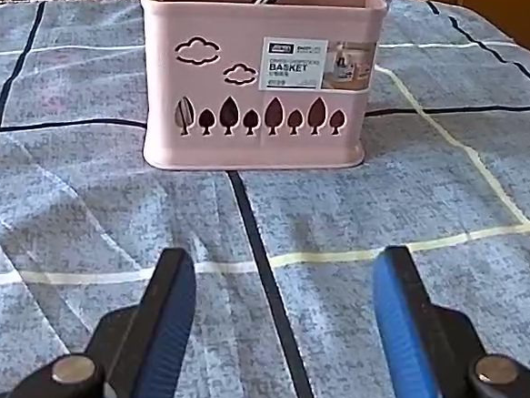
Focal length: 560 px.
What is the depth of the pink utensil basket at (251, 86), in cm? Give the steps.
Real size ≈ 13.8 cm
Opposite edges: (145, 45), (376, 45)
Size in the image = 376 - 145 = 231 px
Depth = focal length * real size / size in the image = 560 * 13.8 / 231 = 33.5 cm
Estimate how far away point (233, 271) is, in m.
0.273
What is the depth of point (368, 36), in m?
0.332
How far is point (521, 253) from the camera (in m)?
0.296
